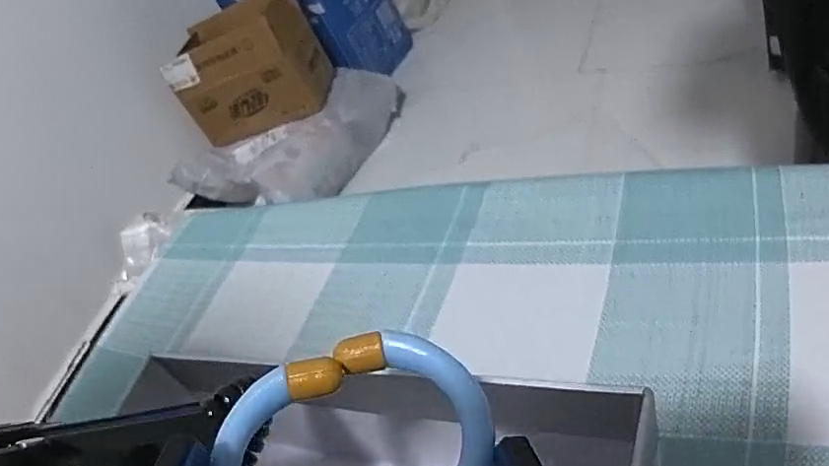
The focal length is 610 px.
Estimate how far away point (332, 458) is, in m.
0.23
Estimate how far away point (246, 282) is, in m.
0.34
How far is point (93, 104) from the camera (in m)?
1.06
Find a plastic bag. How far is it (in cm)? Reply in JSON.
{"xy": [304, 159], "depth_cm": 106.9}
